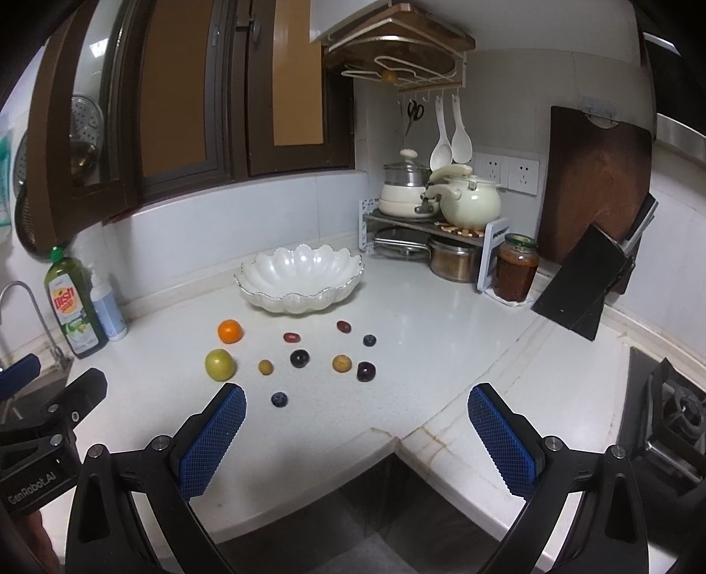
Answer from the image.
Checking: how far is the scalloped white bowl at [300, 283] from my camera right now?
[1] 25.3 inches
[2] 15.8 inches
1
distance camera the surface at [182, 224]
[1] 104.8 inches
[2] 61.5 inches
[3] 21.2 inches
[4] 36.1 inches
3
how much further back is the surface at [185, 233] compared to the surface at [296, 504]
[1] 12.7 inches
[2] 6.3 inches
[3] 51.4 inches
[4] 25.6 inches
1
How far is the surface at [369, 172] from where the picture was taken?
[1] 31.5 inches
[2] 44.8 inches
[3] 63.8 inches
1
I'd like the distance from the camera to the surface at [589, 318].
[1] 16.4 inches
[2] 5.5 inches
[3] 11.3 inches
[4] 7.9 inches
1
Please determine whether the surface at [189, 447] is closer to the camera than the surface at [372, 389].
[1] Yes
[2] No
1
